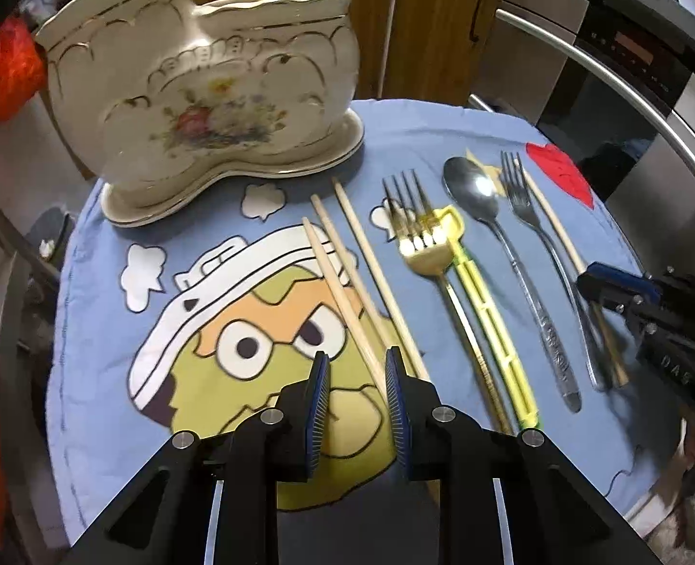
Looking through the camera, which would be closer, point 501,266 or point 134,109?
point 134,109

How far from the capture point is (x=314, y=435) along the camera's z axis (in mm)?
76

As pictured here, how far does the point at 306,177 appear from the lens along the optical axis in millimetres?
183

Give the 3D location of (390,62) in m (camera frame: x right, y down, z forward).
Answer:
(0.140, -0.770, 0.820)

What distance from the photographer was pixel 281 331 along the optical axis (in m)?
0.137

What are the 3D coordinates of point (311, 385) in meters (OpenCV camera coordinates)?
(-0.012, 0.034, 0.095)

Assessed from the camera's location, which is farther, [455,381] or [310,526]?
[455,381]

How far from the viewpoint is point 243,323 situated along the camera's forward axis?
0.137 meters

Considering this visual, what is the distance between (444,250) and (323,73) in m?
0.112

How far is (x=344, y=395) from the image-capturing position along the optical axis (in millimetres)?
123

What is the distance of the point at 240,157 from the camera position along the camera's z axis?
6.05 inches

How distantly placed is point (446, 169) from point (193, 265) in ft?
0.569

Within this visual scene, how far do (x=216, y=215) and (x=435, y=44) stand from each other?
768 millimetres

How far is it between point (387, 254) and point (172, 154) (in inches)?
5.06

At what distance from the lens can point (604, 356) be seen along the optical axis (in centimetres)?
13.1

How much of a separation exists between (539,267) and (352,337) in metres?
0.127

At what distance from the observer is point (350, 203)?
0.175 metres

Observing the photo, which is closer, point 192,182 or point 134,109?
point 134,109

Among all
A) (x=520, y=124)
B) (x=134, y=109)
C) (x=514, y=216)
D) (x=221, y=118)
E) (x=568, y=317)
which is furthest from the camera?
(x=520, y=124)

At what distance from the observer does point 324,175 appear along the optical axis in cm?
18.4

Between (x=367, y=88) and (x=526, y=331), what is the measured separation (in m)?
1.104

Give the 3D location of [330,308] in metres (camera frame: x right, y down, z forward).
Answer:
(-0.008, 0.013, 0.143)

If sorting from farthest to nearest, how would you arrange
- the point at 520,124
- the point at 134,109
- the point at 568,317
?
the point at 520,124, the point at 568,317, the point at 134,109
